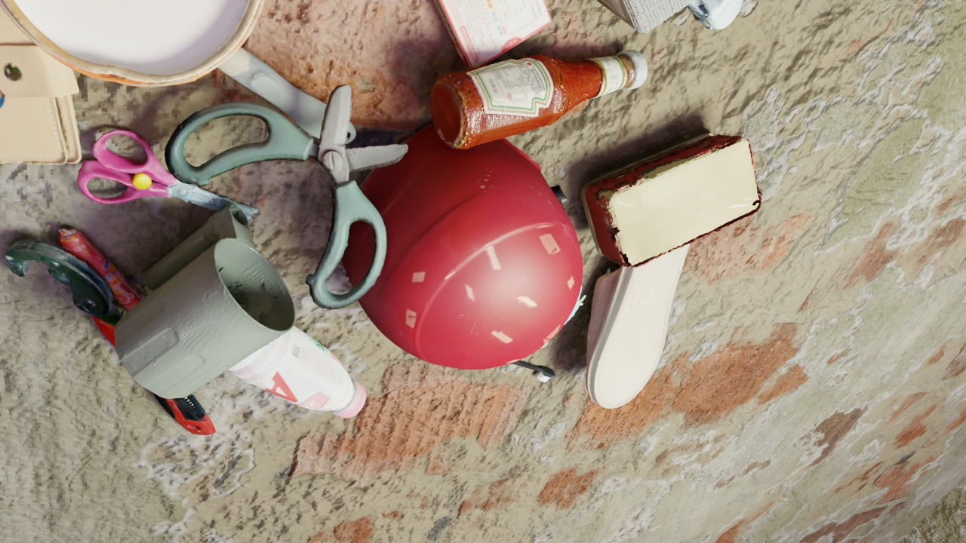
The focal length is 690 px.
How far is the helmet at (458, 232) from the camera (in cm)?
60.4
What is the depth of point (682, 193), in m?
0.659
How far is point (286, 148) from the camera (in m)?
0.497
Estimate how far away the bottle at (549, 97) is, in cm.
57.6
